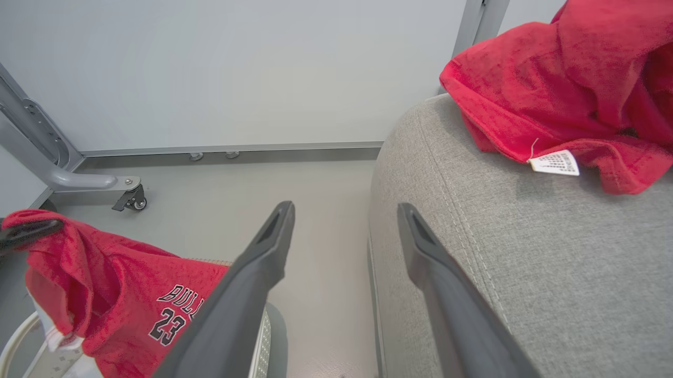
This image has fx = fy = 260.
> Measured from the camera, is the spot at pixel x=451, y=109 farther than the spot at pixel x=268, y=274? Yes or no?
yes
> How far is the spot at pixel x=610, y=257 located from the spot at pixel x=333, y=177? Reply in plain English.
The spot at pixel x=610, y=257 and the spot at pixel x=333, y=177 are 58 cm apart.
> How far is the spot at pixel x=553, y=345 from where the picture was taken? Reply in plain English.
The estimated depth of the spot at pixel x=553, y=345 from the camera is 13 cm.
> Report the depth value at the spot at pixel x=73, y=330. Reply in plain English.
Seen from the camera, the spot at pixel x=73, y=330 lies at a depth of 20 cm.
> Give me the depth of the spot at pixel x=333, y=177. Reply in plain English.
The image puts the spot at pixel x=333, y=177 at a depth of 70 cm.
> closer one? the spot at pixel x=306, y=77 / the spot at pixel x=610, y=257
Reply in plain English.
For the spot at pixel x=306, y=77 versus the spot at pixel x=610, y=257, closer to the camera is the spot at pixel x=610, y=257.
